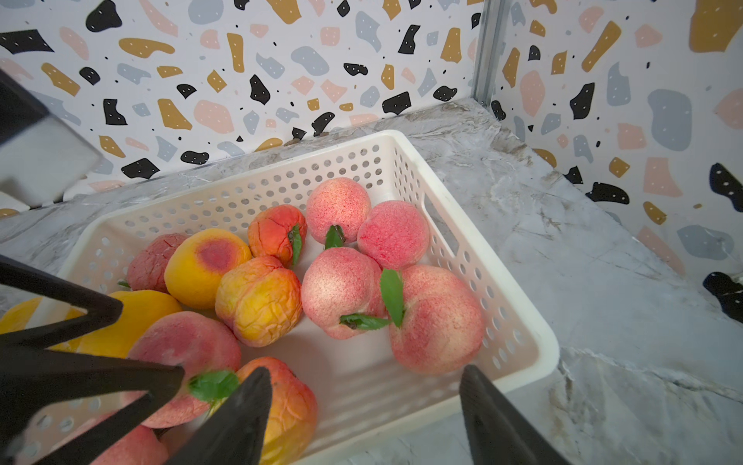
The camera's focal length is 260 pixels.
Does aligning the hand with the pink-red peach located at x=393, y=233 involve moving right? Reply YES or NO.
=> YES
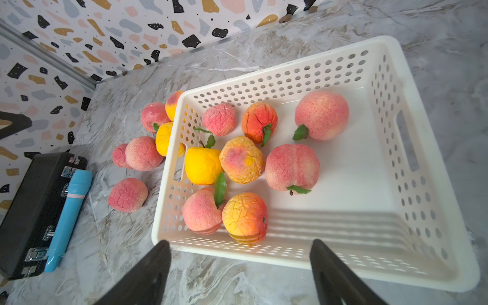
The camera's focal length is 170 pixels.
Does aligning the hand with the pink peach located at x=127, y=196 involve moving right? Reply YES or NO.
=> NO
